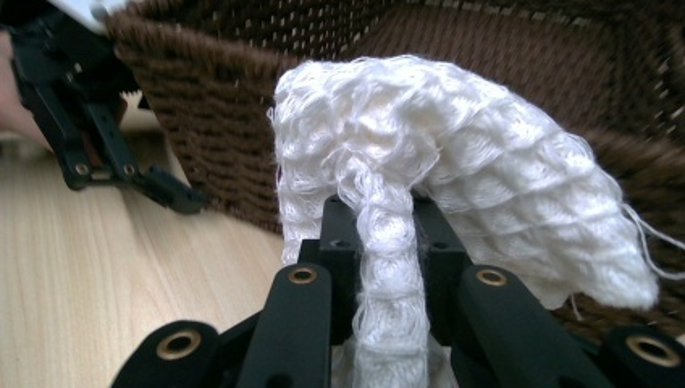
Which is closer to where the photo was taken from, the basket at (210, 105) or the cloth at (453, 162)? The cloth
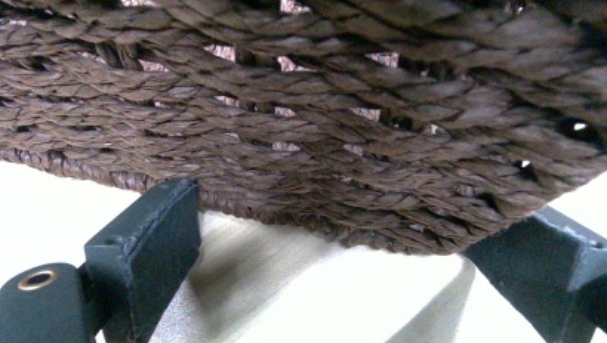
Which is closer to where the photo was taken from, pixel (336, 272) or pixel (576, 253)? Pixel (576, 253)
